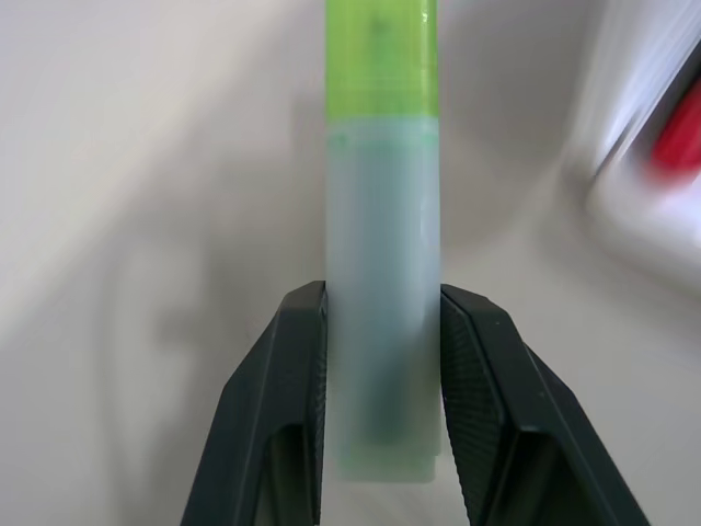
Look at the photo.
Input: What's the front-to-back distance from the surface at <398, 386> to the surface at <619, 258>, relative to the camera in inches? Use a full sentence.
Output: Subtracting the depth of the surface at <398, 386> from that of the surface at <619, 258> gives 1.6 inches.
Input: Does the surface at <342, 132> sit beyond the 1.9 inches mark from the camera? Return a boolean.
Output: True
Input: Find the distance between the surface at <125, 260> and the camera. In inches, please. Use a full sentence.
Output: Looking through the camera, the surface at <125, 260> is about 6.5 inches away.
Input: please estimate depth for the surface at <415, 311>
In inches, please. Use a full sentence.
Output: The distance from the camera to the surface at <415, 311> comes out to 3.4 inches.
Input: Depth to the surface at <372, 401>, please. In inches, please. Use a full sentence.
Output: The surface at <372, 401> has a depth from the camera of 3.4 inches.
